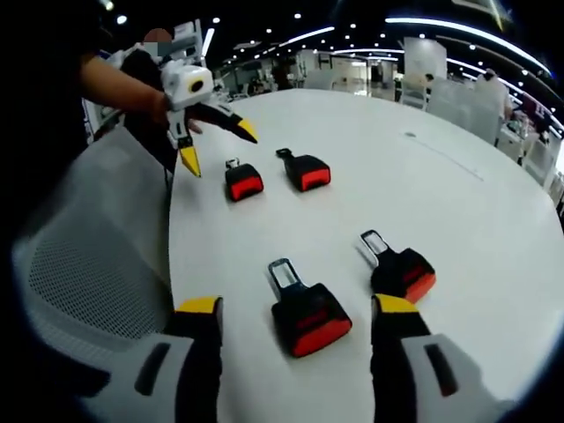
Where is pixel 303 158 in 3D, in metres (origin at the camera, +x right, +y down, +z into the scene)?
(0.025, -0.092, 0.284)

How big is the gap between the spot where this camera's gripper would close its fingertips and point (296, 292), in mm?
15

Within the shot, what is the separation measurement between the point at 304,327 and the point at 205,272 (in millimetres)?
123

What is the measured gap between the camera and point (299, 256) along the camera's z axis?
0.184m

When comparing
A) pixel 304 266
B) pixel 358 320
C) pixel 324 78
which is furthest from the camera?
pixel 324 78

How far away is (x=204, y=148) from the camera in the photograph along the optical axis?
47.6cm

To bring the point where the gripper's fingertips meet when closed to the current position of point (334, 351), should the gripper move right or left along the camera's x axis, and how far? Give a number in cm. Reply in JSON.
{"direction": "right", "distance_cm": 3.2}

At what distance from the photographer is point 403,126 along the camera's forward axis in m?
0.483

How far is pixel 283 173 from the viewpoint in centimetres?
30.7

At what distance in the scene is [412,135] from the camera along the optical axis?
16.64 inches

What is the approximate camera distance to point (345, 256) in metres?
0.178

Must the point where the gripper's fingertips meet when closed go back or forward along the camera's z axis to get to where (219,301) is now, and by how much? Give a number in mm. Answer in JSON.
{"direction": "back", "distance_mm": 29}

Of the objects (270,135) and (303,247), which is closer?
(303,247)

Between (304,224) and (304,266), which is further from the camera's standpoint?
(304,224)

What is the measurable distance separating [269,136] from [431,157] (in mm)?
414

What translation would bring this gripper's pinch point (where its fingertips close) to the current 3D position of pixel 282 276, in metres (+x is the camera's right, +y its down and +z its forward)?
(-0.009, -0.006, 0.041)

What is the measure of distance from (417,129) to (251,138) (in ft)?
1.798

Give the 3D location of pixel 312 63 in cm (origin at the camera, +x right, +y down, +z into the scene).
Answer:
(76.7, -476.3, 429.6)

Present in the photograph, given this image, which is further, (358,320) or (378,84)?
(378,84)

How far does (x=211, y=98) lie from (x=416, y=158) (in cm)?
42.0

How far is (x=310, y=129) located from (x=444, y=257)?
44.5cm

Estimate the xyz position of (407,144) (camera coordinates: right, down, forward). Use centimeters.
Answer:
(30.2, -18.2, 37.3)

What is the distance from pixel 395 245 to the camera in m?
0.177

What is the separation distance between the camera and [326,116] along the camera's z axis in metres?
0.571

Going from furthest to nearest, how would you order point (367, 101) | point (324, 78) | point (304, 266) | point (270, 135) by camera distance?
point (324, 78) > point (367, 101) > point (270, 135) > point (304, 266)

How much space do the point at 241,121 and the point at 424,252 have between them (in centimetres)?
31.9

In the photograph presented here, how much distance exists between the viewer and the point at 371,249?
163 mm
